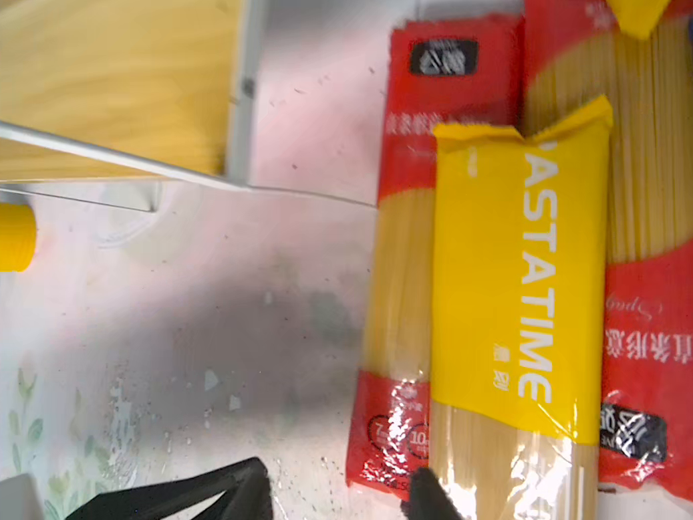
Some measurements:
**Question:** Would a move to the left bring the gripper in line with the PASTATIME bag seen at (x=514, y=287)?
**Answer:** No

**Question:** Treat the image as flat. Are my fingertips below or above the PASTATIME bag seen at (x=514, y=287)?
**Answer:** Below

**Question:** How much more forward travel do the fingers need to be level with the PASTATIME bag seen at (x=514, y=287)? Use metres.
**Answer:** 0.134

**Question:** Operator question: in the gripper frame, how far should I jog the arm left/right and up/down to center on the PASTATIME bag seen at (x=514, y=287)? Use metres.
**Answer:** right by 0.096; down by 0.043

